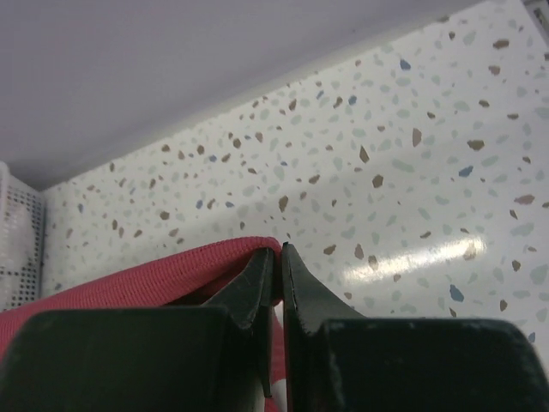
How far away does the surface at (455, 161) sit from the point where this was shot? 43.8 cm
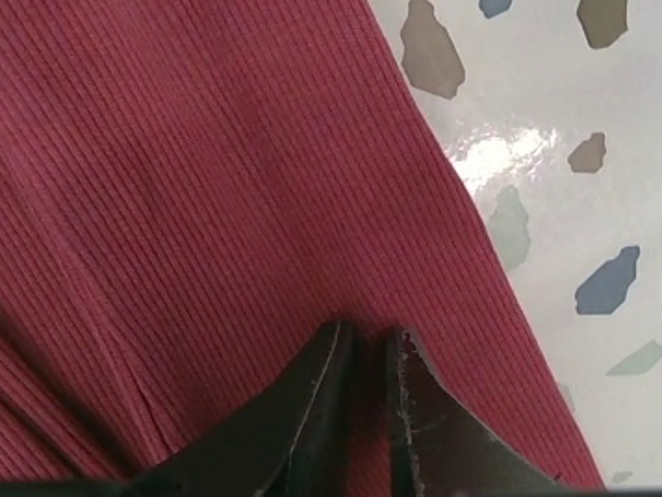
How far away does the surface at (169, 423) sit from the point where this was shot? 14.8 cm
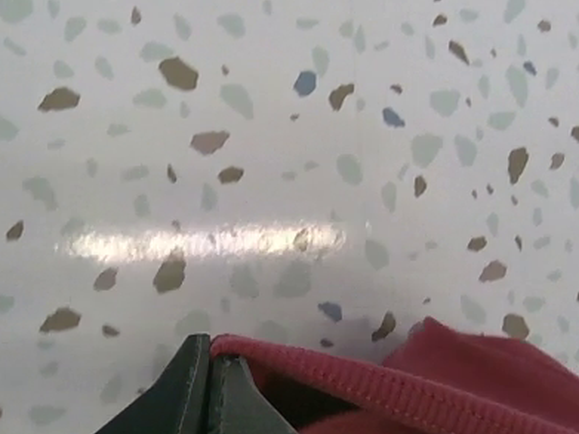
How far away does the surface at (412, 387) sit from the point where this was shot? 13.7 cm
